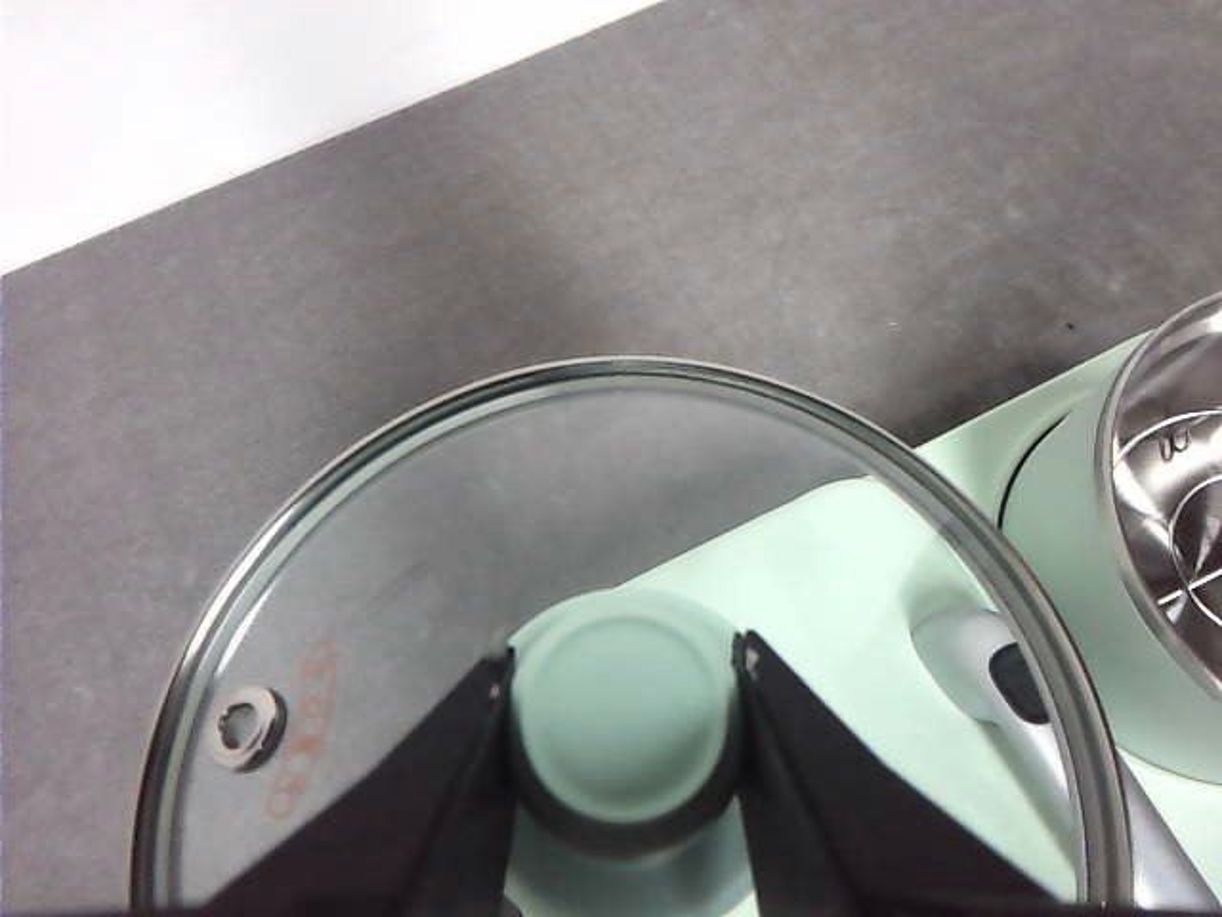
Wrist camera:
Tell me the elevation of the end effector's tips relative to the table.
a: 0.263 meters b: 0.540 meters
a
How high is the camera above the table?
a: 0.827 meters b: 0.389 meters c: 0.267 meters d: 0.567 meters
b
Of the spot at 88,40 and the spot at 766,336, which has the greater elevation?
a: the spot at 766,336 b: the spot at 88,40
b
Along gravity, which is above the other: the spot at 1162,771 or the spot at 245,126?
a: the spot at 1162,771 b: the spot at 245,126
a
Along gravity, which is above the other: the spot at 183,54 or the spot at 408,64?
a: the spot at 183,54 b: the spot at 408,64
a
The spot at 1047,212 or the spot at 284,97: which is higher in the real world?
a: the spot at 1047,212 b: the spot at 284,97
b
